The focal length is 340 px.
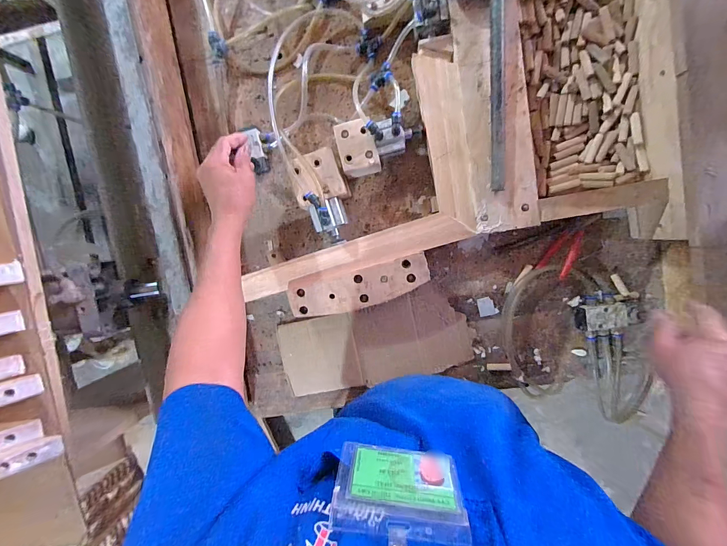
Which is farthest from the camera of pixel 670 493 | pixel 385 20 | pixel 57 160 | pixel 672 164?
pixel 57 160

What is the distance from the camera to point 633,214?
577mm

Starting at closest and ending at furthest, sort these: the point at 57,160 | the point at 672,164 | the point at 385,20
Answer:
the point at 672,164, the point at 385,20, the point at 57,160

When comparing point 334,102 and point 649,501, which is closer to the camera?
point 649,501

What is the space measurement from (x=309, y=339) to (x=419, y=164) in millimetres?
389

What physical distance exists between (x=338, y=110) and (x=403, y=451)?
0.551 metres

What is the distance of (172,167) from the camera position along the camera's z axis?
56.2 centimetres

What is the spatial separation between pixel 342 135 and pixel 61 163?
1495 mm

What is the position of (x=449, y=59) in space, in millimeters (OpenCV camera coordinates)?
(141, -348, 550)

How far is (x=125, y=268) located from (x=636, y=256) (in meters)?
0.940

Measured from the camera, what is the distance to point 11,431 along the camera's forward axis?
0.477 metres

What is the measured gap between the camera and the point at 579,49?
21.18 inches

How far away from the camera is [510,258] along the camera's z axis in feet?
2.012

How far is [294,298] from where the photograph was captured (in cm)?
59.6

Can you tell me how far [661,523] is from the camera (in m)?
0.395

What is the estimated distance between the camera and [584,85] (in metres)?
0.545

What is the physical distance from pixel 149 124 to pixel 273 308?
373mm

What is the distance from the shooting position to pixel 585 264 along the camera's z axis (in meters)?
0.600

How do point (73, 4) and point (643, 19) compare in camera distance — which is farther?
point (73, 4)

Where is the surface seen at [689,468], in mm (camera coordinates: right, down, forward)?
(368, 220, 379)

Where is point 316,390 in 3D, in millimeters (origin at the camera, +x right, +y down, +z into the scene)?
(-94, 236, 674)

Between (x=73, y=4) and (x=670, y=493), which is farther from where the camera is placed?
(x=73, y=4)

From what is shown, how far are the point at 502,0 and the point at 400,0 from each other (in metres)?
0.154
